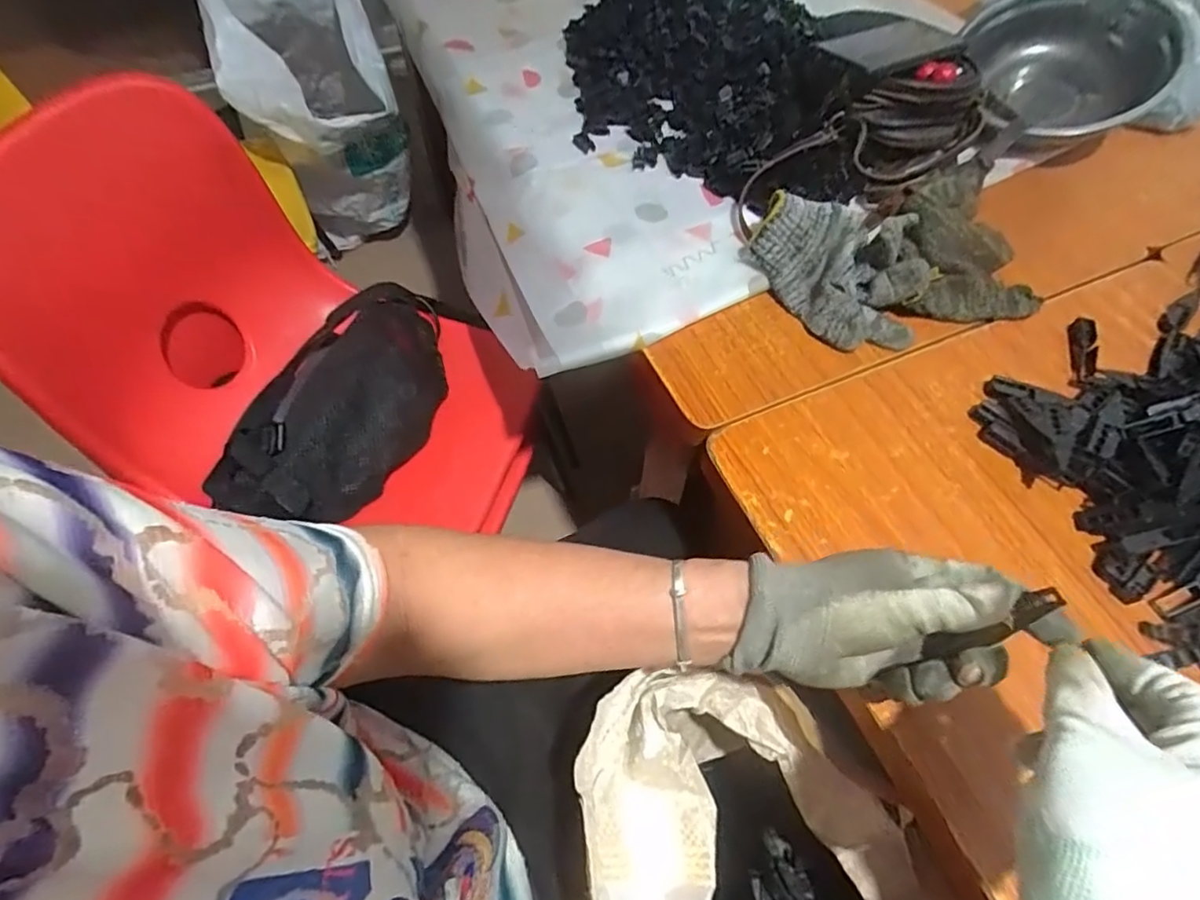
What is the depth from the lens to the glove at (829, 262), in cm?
52.2
